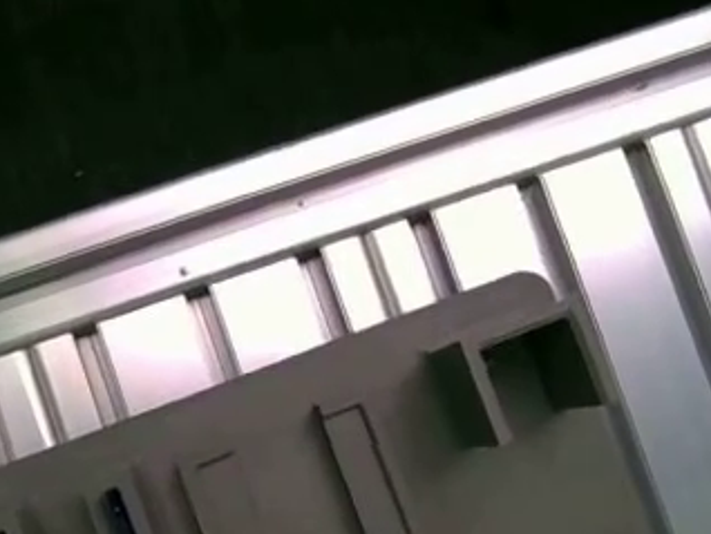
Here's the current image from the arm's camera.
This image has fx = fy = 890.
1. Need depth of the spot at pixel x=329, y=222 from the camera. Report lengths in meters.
About 0.303 meters
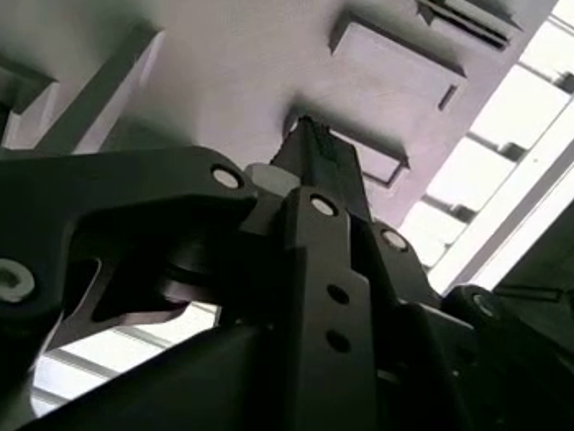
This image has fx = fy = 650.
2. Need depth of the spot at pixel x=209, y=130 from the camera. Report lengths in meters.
About 0.299 meters
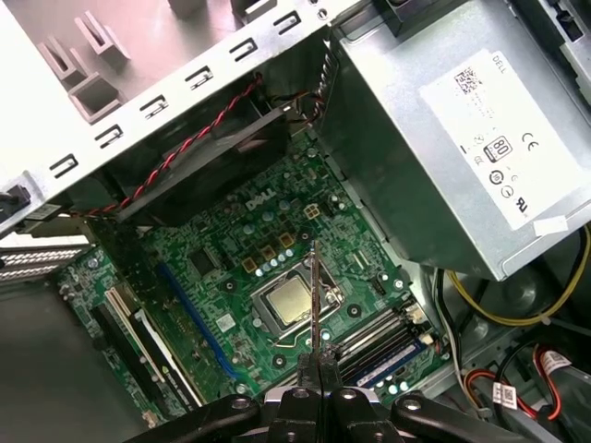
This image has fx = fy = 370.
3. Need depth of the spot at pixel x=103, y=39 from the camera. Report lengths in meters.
About 0.292 meters
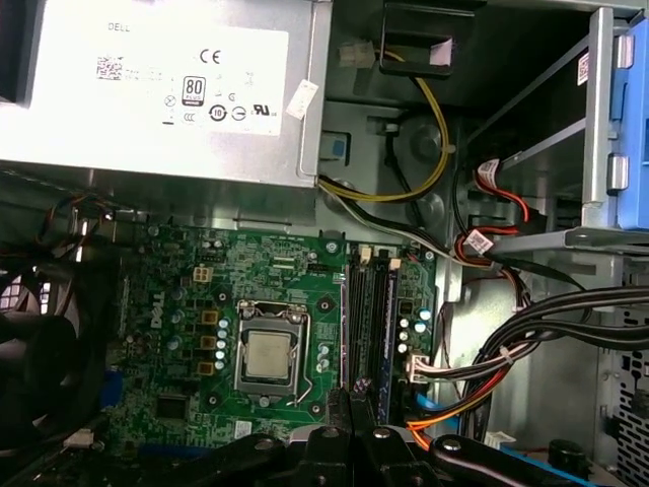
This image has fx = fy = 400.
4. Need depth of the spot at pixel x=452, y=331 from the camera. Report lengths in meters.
About 0.310 meters
